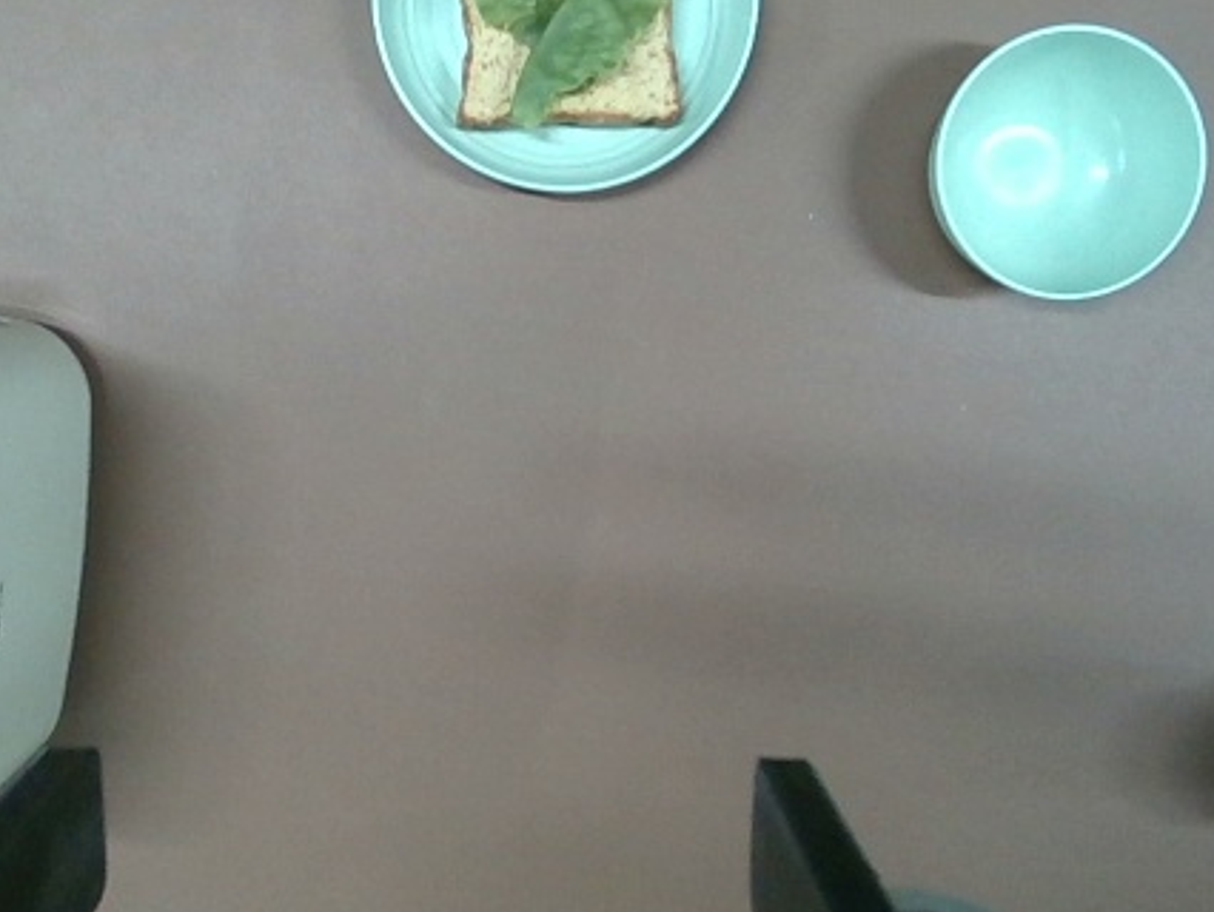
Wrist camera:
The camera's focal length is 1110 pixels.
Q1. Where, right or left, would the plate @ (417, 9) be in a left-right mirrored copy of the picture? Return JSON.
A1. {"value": "right"}

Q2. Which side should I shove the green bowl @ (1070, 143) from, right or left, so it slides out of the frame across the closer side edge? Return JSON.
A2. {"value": "left"}

